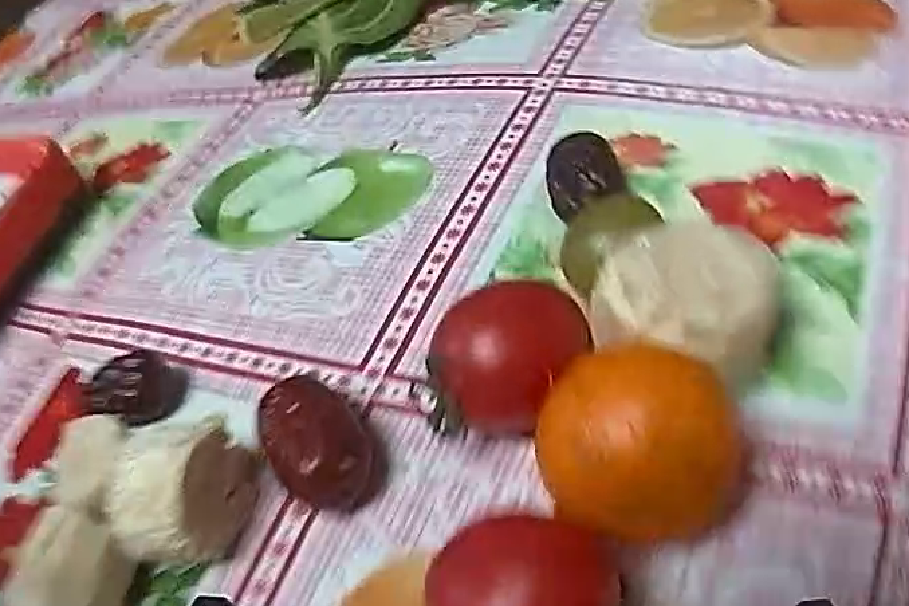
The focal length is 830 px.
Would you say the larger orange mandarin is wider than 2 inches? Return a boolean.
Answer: false
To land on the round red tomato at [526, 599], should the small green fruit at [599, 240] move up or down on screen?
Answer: down
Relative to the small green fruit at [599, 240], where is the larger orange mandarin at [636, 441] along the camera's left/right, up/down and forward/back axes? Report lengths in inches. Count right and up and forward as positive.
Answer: [0.0, -1.6, -1.8]
